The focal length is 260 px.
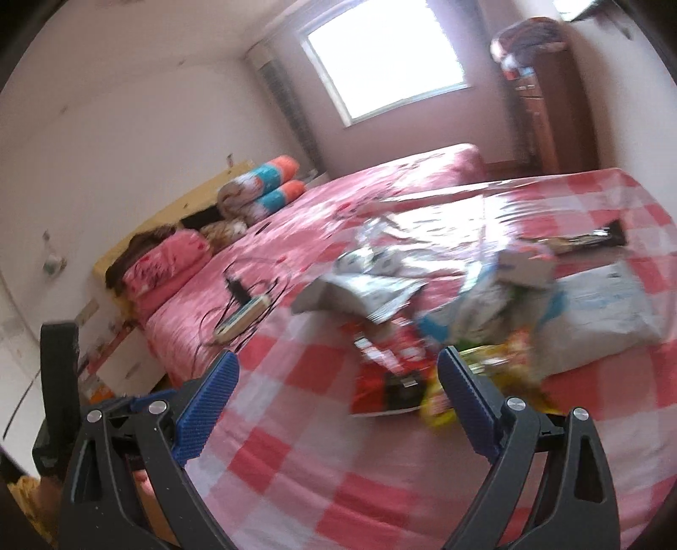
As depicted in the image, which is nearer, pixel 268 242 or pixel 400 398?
pixel 400 398

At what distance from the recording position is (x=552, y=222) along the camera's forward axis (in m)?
0.25

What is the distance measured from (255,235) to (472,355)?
1548mm

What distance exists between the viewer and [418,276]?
0.29m

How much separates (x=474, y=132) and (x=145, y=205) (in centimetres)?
305.8

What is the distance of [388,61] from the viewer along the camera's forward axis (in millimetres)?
1935

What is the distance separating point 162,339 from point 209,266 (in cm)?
68.8

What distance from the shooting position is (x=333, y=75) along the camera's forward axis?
89.97 inches

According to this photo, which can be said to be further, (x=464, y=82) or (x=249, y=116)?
(x=249, y=116)

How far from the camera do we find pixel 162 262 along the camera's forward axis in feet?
4.49

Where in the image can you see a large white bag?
(605, 313)

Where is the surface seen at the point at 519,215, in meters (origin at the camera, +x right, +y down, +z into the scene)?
(0.246, -0.089, 0.291)

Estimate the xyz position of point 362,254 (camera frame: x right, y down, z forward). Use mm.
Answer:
(30, -36, 363)

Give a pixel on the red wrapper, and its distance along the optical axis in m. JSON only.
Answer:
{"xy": [381, 381], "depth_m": 0.174}

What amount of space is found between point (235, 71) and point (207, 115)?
2.704ft

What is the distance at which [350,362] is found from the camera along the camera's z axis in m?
0.24

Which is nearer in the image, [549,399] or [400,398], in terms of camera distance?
[549,399]

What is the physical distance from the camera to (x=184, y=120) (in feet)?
6.23

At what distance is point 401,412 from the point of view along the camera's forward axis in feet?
0.53
